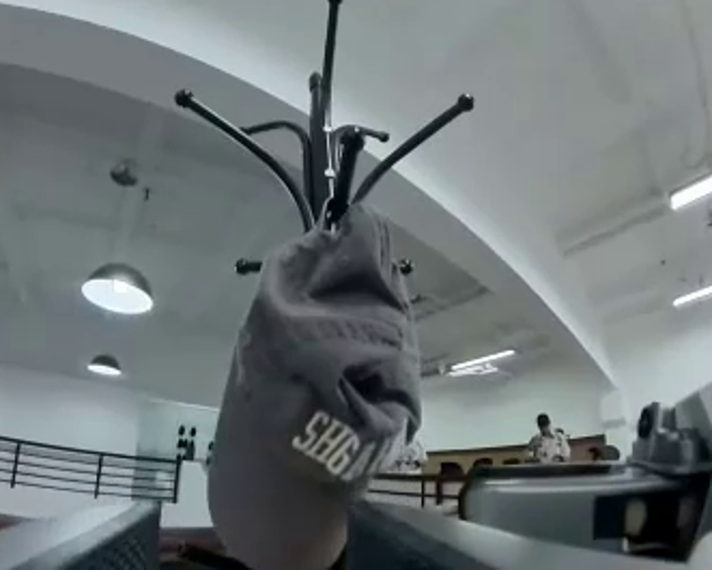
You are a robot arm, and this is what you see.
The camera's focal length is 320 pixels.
<question>What's the distance to the point at (353, 463) from the camera position? [centimetres]</question>
<answer>15.7</answer>
<question>Is the point at (13, 201) located more distant from the camera compared to the point at (248, 362)?</question>
<answer>Yes.</answer>
<question>Give the depth of the point at (442, 233) relative to the camera. [centimetres]</question>
<answer>166.3</answer>
<question>Give the 3D distance separating the point at (13, 201) and the point at (265, 108). [centimetres]</question>
<answer>289.1</answer>
